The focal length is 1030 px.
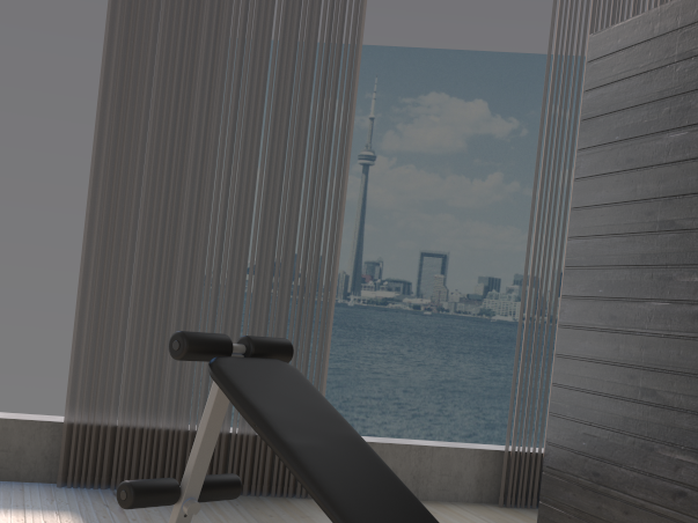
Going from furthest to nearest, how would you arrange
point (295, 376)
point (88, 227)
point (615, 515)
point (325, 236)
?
point (325, 236)
point (88, 227)
point (615, 515)
point (295, 376)

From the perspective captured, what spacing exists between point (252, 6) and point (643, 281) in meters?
2.01

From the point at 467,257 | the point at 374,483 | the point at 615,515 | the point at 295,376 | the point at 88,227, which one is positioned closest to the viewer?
the point at 374,483

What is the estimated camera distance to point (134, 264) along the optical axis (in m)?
4.30

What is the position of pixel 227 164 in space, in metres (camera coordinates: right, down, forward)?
(-0.52, -0.41, 4.43)

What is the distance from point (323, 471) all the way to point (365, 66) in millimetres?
33021

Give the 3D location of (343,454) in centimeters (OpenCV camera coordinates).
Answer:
(-2, 51, 271)

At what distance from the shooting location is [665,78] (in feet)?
12.8

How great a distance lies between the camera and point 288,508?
426 centimetres

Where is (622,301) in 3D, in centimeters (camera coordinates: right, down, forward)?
(106, 16, 398)

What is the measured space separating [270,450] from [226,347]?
1.66m

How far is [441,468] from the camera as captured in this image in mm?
4816

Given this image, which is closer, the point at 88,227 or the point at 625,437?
the point at 625,437

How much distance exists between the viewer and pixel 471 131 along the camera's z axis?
34.0 m

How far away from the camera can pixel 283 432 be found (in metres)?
2.65

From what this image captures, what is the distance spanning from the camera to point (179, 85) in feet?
14.4

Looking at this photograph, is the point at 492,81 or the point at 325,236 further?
the point at 492,81

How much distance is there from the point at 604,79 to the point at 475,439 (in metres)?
29.8

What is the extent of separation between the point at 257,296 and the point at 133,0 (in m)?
1.34

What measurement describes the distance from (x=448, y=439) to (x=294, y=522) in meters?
30.0

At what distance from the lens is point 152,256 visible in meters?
4.34

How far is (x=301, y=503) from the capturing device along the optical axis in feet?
14.4

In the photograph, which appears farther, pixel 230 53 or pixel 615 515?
pixel 230 53
